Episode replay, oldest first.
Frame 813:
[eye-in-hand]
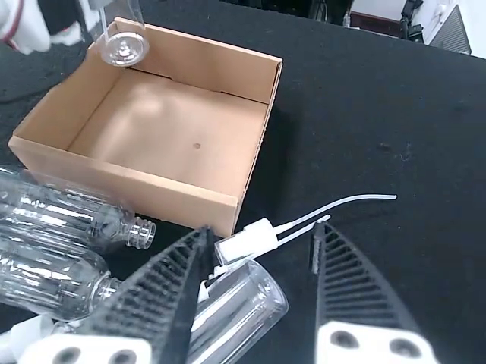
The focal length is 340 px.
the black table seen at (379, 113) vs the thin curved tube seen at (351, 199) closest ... thin curved tube
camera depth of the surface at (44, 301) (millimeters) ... 210
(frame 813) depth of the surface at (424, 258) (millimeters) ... 252
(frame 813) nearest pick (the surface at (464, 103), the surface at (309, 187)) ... surface at (309, 187)
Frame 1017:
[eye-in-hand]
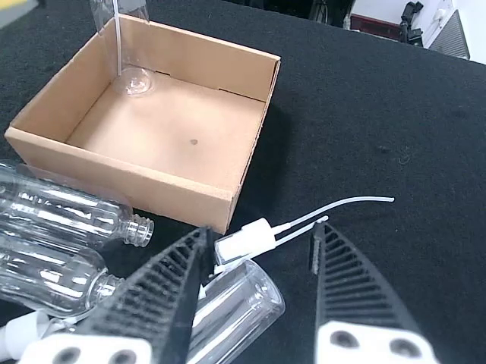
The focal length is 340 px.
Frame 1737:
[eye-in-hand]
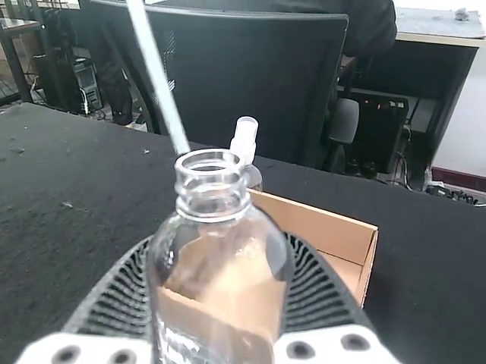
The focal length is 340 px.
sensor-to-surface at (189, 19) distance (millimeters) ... 544
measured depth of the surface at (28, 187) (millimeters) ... 448
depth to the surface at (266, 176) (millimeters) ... 459
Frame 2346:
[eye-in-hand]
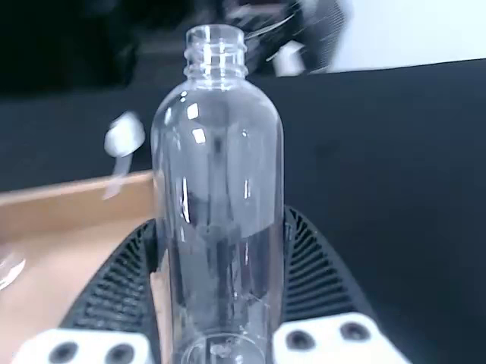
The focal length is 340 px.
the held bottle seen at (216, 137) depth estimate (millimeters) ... 129
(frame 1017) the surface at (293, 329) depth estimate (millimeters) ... 221
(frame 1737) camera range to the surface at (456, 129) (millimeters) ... 1590
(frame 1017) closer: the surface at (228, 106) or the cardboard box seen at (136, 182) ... cardboard box seen at (136, 182)
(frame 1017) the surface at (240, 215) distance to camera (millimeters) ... 258
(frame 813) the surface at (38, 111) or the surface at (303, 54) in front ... surface at (38, 111)
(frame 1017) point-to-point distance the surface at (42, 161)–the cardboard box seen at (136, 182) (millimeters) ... 67
